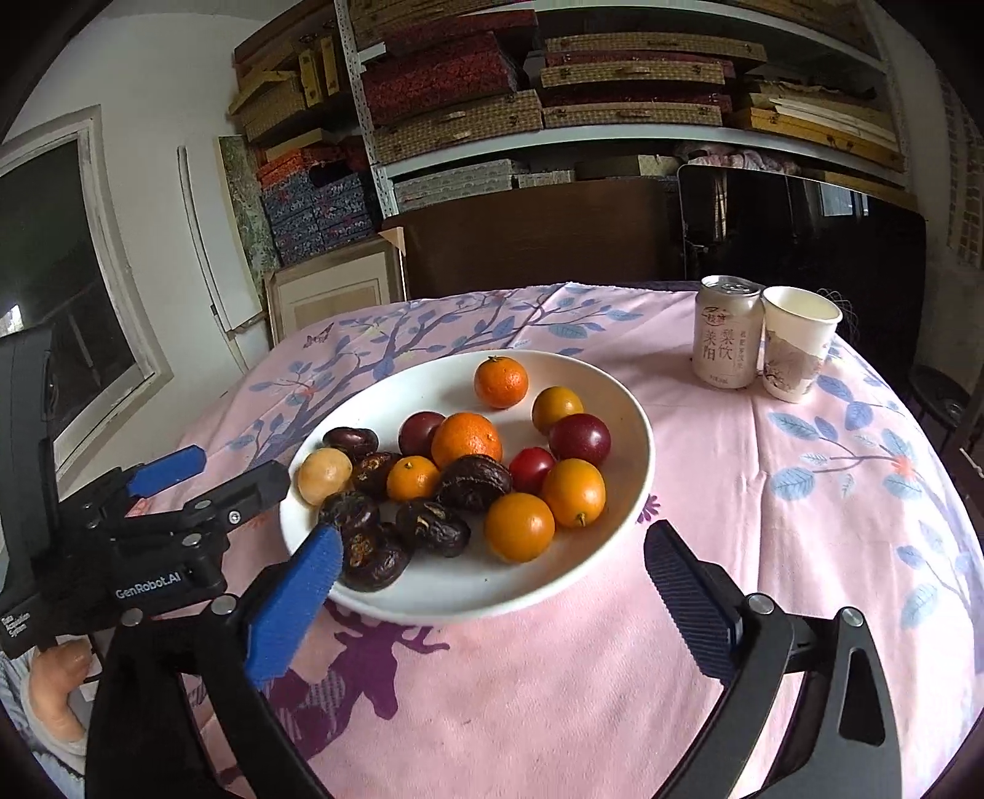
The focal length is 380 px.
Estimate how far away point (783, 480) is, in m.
0.198
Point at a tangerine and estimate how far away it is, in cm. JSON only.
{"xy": [502, 381], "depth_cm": 30.0}
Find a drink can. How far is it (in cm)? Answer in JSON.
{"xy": [726, 332], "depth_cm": 26.2}
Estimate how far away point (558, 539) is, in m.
0.202
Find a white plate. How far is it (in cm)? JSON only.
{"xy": [637, 431], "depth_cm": 23.4}
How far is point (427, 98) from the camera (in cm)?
77.2
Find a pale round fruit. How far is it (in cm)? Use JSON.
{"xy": [325, 475], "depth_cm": 23.2}
